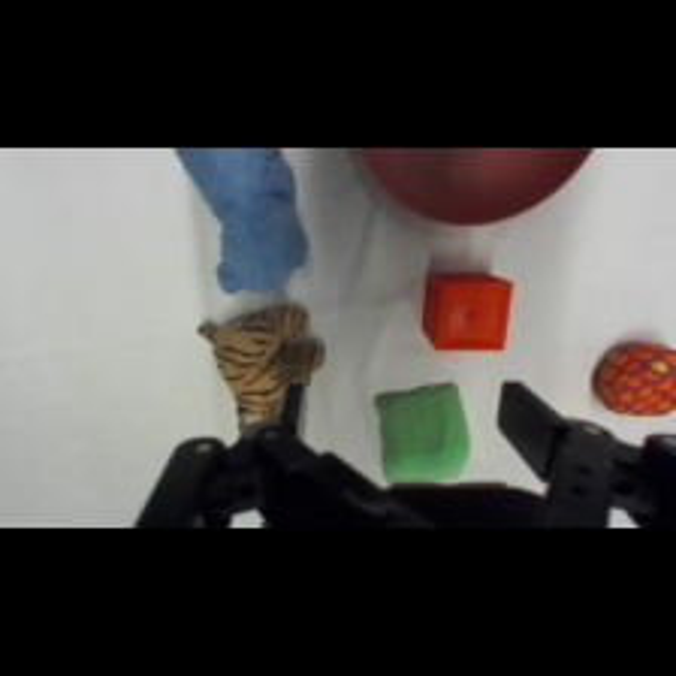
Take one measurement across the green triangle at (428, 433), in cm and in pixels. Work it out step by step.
Real span ~ 7.8 cm
Opposite edges: (383, 440), (466, 429)
Span in pixels = sqrt((466 - 383)**2 + (440 - 429)**2) = 84 px
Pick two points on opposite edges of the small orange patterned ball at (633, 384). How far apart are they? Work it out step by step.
Real span ~ 6.5 cm
Opposite edges: (633, 342), (633, 414)
Span in pixels = 414 - 342 = 72 px
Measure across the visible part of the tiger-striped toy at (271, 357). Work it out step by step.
Real span ~ 9.1 cm
Opposite edges: (225, 377), (314, 340)
Span in pixels = sqrt((314 - 225)**2 + (377 - 340)**2) = 96 px
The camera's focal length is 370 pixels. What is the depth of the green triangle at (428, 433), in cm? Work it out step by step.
Distance = focal length * real span / span in pixels = 370 * 7.8 / 84 = 34.4 cm
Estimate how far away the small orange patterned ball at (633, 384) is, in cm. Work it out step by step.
Distance = focal length * real span / span in pixels = 370 * 6.5 / 72 = 33.4 cm
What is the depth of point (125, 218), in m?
0.320
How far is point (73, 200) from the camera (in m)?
0.315
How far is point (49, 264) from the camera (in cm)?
33.2
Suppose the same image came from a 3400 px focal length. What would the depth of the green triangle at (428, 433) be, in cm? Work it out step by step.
Distance = focal length * real span / span in pixels = 3400 * 7.8 / 84 = 315.7 cm
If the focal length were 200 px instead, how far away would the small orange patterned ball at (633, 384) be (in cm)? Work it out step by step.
Distance = focal length * real span / span in pixels = 200 * 6.5 / 72 = 18.1 cm
